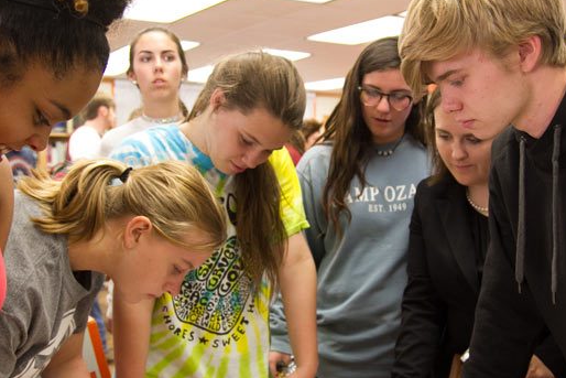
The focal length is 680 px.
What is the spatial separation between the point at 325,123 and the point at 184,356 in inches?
36.1

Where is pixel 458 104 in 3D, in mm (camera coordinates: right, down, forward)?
(284, -137, 1089)

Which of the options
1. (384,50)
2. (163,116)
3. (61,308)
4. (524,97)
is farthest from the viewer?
(163,116)

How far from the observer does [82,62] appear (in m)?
0.78

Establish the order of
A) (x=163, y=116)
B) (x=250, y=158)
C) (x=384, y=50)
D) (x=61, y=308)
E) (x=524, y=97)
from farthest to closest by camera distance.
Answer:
(x=163, y=116) > (x=384, y=50) > (x=250, y=158) > (x=61, y=308) > (x=524, y=97)

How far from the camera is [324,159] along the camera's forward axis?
2.04 meters

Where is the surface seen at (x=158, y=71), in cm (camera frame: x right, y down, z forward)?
(-55, -52, 307)

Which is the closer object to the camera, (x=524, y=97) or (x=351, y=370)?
(x=524, y=97)

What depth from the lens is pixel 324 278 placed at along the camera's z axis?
1956mm

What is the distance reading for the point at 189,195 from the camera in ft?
4.37

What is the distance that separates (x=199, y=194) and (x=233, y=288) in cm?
39

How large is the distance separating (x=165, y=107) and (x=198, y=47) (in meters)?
5.02

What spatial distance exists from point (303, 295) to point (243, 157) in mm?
413

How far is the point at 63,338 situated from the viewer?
52.8 inches

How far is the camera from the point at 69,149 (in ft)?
15.2

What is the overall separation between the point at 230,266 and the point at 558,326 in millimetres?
789

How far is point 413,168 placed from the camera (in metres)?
1.95

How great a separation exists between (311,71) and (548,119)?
8706mm

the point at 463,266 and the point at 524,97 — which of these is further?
the point at 463,266

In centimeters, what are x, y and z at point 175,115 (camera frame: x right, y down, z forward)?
(-50, -34, 323)

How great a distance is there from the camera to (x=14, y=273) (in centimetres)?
115

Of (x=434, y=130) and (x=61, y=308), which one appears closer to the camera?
(x=61, y=308)

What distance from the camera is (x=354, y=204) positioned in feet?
6.25
